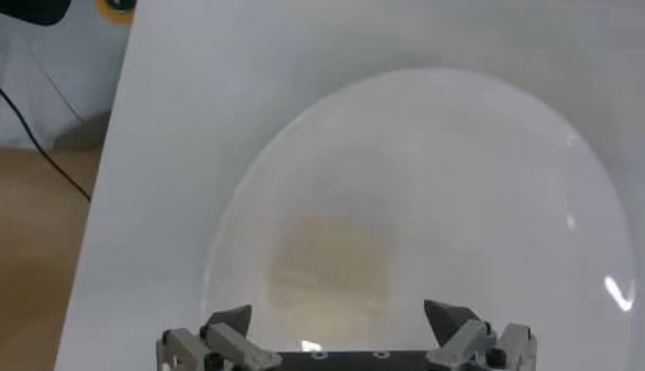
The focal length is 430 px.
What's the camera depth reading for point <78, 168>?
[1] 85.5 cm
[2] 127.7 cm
[1]
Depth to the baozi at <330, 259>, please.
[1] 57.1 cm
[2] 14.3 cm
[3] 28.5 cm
[3]
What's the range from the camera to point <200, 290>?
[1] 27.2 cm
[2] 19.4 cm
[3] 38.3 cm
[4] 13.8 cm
[1]
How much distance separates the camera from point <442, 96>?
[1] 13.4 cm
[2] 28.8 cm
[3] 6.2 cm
[2]
